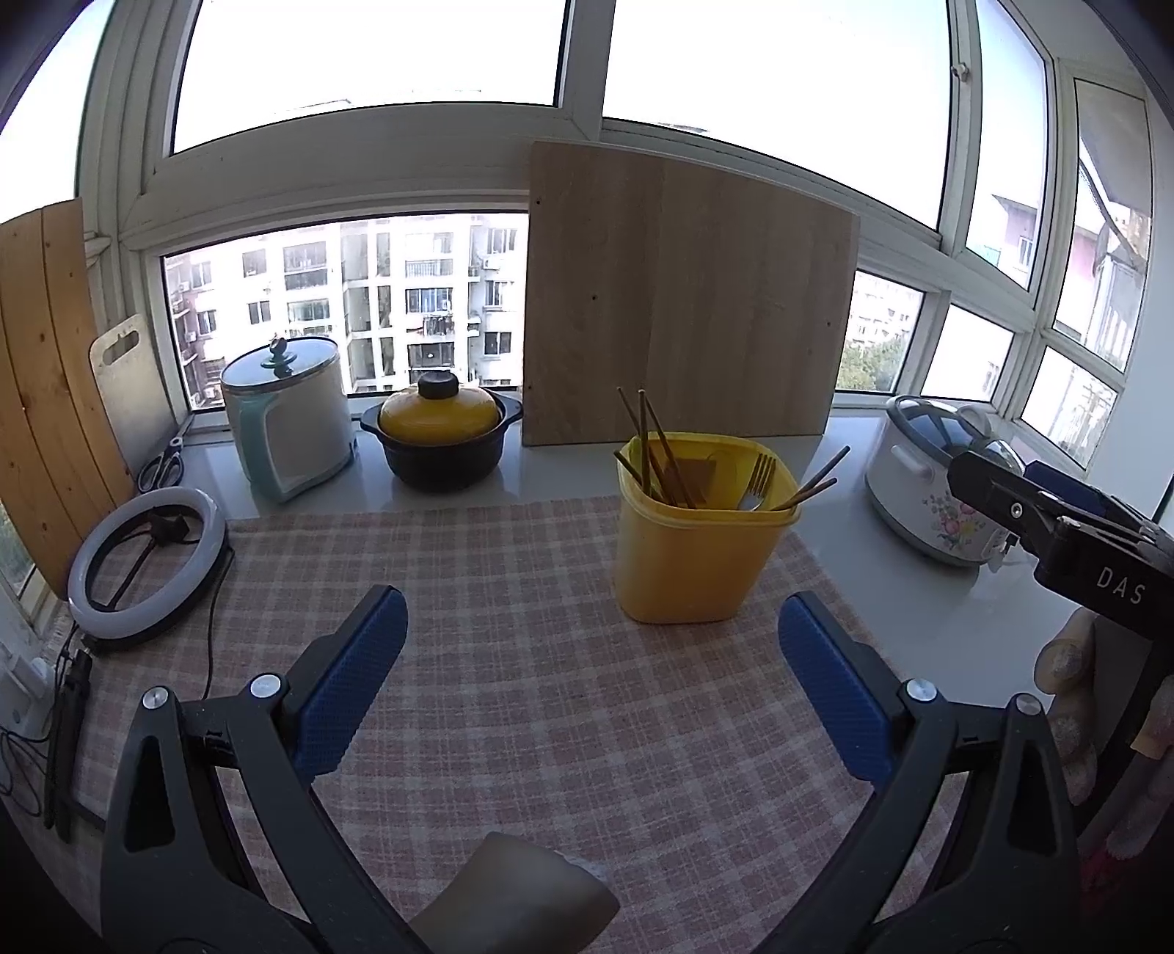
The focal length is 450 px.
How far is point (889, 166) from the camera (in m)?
0.636
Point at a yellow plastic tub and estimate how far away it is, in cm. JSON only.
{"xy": [682, 564], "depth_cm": 33.5}
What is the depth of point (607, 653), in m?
0.359
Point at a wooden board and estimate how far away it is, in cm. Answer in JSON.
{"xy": [698, 286], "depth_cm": 58.5}
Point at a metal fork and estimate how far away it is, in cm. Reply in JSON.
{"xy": [764, 468], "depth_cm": 39.0}
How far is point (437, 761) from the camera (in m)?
0.258
